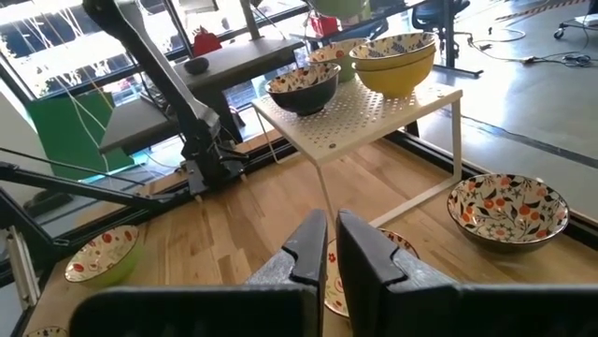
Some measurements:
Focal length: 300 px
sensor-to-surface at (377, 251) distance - 7.3 centimeters.
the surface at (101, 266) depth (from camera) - 52.8 centimeters.
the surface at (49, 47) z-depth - 273.7 centimeters.
